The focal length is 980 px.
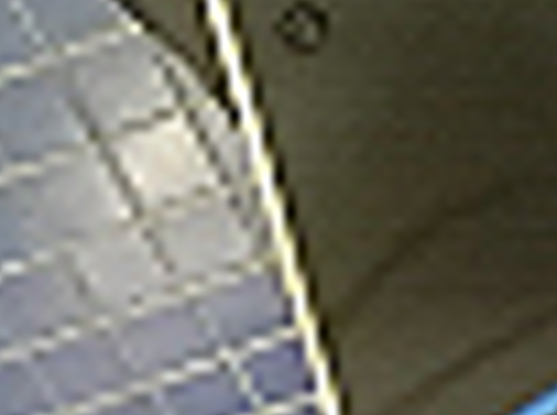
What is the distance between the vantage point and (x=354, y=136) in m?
0.190

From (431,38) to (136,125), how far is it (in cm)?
39.0

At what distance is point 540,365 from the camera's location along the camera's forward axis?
20.9cm

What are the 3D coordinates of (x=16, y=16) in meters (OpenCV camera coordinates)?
(-0.132, -0.100, 0.530)

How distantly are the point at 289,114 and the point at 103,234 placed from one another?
0.418m

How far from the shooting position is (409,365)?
0.210m

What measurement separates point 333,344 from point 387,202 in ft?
0.109

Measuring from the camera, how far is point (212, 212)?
22.99 inches

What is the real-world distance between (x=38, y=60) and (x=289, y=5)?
0.384 meters

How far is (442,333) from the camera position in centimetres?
20.7

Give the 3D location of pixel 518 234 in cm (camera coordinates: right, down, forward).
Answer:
(4.9, 0.6, 19.8)

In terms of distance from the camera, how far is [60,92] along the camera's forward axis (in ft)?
1.804

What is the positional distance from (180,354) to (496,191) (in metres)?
0.463

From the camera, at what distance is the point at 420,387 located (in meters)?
0.211

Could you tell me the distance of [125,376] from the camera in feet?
2.118

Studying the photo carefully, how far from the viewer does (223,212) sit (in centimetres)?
58.4

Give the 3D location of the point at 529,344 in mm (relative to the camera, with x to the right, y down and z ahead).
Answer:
(54, 29, 207)
